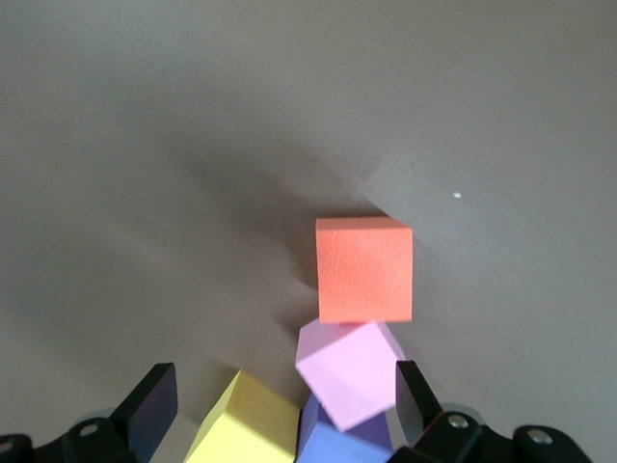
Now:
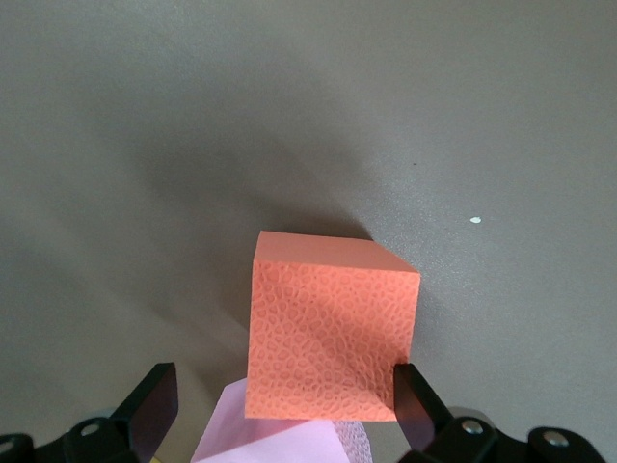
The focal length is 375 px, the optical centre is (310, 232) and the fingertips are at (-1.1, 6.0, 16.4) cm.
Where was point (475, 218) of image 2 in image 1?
[457, 194]
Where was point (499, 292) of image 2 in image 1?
[480, 242]
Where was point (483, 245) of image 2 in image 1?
[465, 212]
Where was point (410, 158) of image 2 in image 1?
[409, 159]
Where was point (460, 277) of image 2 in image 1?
[451, 234]
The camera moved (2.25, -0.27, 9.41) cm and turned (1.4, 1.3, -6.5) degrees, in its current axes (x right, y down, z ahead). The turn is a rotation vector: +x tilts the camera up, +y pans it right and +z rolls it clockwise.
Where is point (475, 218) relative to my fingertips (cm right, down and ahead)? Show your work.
Same point in image 1: (457, 194)
Lens distortion: small
Without the rotation = (457, 194) rotated by (-1.4, -1.3, 6.5) degrees = (450, 220)
Disparity in x = 450 - 475 = -25 px
Pixels from centre = 450 - 310 = 140 px
Depth = (focal length * move right - pixels from centre * move ahead) / disparity = (375 * 2.25 - 140 * 9.41) / (-25) = (843.75 - 1317.4) / (-25) = -473.65 / (-25) = 18.9 cm
Right of the camera = (x - centre x) * depth / focal length = (475 - 310) * 18.9 / 375 = 8.3 cm
Down from the camera = (y - centre y) * depth / focal length = (218 - 232) * 18.9 / 375 = -0.7 cm
From the fingertips = (right, down, depth) - fingertips = (8.3, -0.7, 18.9) - (-1.1, 6.0, 16.4) = (9.4, -6.7, 2.5) cm
Between the fingers? no
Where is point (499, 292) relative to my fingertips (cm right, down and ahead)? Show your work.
Same point in image 1: (480, 242)
Lens distortion: small
Without the rotation = (480, 242) rotated by (-1.4, -1.3, 6.5) degrees = (467, 270)
Disparity in x = 467 - 499 = -32 px
Pixels from centre = 467 - 310 = 157 px
Depth = (focal length * move right - pixels from centre * move ahead) / disparity = (375 * 2.25 - 157 * 9.41) / (-32) = (843.75 - 1477.37) / (-32) = -633.62 / (-32) = 19.8 cm
Right of the camera = (x - centre x) * depth / focal length = (499 - 310) * 19.8 / 375 = 10.0 cm
Down from the camera = (y - centre y) * depth / focal length = (292 - 232) * 19.8 / 375 = 3.2 cm
From the fingertips = (right, down, depth) - fingertips = (10.0, 3.2, 19.8) - (-1.1, 6.0, 16.4) = (11.1, -2.8, 3.4) cm
Between the fingers? no
